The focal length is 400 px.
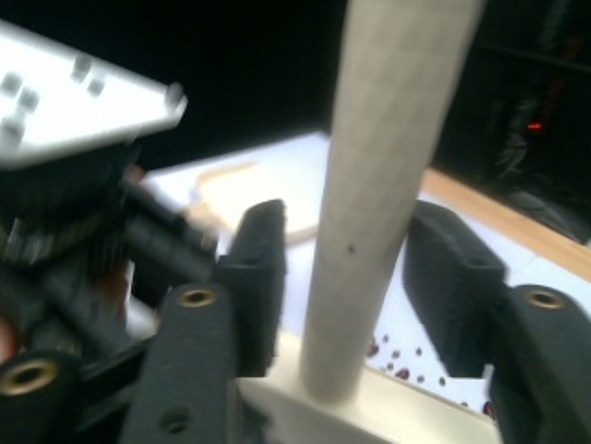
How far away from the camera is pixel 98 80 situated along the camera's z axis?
142 mm

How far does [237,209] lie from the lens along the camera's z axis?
0.481 meters

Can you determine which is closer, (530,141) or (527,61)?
(527,61)

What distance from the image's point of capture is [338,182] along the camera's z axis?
0.082 metres

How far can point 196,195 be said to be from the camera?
0.498 metres

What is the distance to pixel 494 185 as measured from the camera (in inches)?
69.61

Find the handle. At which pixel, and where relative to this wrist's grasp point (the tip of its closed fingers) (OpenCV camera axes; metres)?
[375, 185], offset (0.002, -0.014, -0.034)

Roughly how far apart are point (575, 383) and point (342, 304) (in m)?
0.051

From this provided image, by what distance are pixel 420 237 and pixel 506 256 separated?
0.392 meters

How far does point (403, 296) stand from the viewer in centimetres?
37.0

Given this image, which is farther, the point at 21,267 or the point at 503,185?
the point at 503,185

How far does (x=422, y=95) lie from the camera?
0.069m

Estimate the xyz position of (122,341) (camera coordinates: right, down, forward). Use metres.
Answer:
(-0.054, 0.037, 0.128)

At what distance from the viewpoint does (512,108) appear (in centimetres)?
164.1

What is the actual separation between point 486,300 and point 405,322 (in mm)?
290

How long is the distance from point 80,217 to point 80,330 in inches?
1.87

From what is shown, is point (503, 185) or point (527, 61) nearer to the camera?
point (527, 61)

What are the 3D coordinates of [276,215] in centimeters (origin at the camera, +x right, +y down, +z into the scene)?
(-0.5, -0.2, 10.1)
